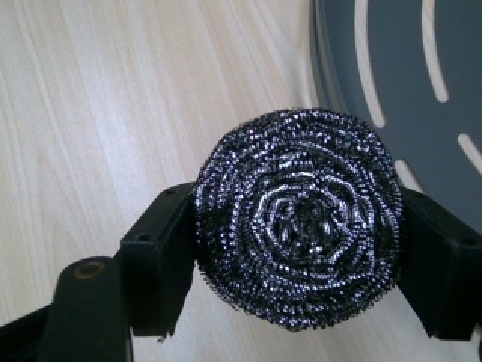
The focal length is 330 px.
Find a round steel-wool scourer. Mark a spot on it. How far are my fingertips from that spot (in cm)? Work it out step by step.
Where the fingertips would meet: pixel (282, 199), depth ≈ 11.2 cm
Round steel-wool scourer: pixel (298, 207), depth ≈ 6.7 cm
Forward = object depth - fingertip depth = 6.7 - 11.2 = -4.5 cm
Right of the fingertips ≈ 0.0 cm
Down from the fingertips ≈ -0.1 cm
Distance = sqrt(forward^2 + right^2 + down^2) = sqrt((-4.5)^2 + 0.0^2 + (-0.1)^2) = 4.5 cm
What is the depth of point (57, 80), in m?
0.198
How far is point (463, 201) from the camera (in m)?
0.184
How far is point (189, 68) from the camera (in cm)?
19.7
